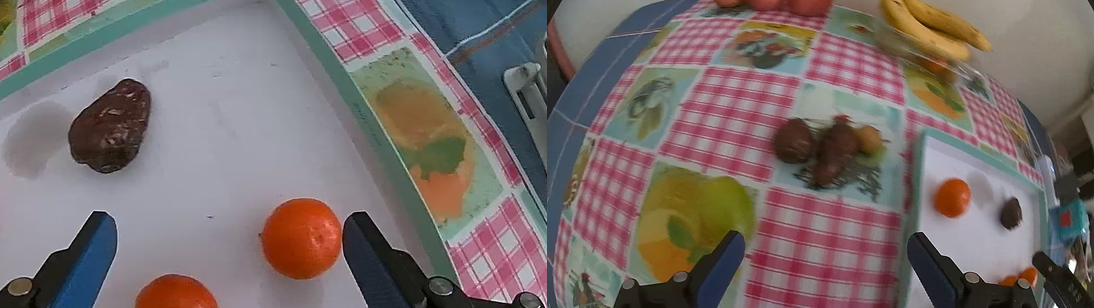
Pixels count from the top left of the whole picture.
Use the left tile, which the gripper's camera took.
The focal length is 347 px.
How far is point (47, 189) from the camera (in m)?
0.19
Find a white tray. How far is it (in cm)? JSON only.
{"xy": [229, 76], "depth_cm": 20.2}
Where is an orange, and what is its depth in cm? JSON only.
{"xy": [302, 238], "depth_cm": 13.5}
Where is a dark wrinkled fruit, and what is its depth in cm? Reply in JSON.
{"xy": [110, 126], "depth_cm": 16.5}
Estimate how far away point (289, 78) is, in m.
0.20
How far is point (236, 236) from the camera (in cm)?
16.6
